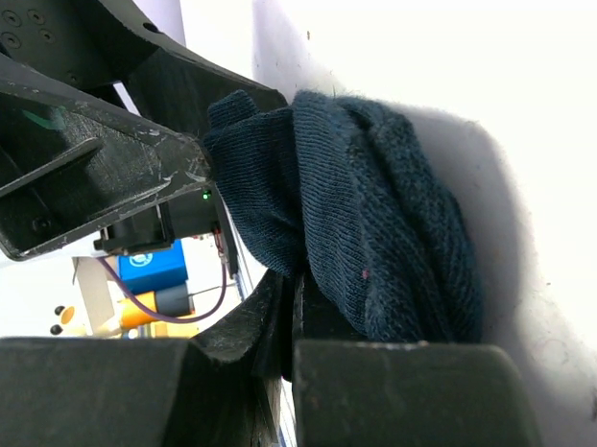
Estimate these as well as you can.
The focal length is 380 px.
How distant is the dark navy sock seen at 376,216 from pixel 247,171? Report lengths in centimeters. Round it.
5 centimetres.
What is the depth value of the dark navy sock seen at 376,216? Report lengths in centimeters. Round it.
7 centimetres.
Given pixel 315,195 and pixel 491,196, return the one closer to the camera.
Pixel 491,196.
How far is pixel 355,131 from me, looking through this camera? Report lengths in centimeters. Round it.
8 centimetres.
